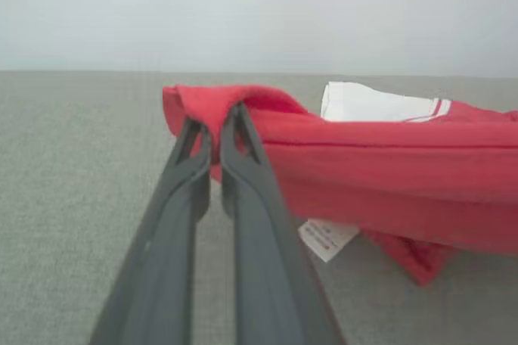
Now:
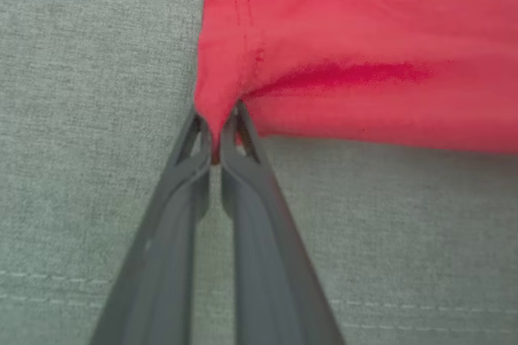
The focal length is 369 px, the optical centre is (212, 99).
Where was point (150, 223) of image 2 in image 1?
on the gripper
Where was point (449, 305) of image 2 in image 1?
out of view
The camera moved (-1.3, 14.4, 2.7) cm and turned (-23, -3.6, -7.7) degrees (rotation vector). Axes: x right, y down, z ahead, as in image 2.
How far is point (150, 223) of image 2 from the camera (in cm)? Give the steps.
In image 1: it moves with the camera, so can't triangulate
Depth by eye ≈ 6.8 cm
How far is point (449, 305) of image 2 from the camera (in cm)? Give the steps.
In image 1: out of view, so can't triangulate
Depth by eye ≈ 11.6 cm
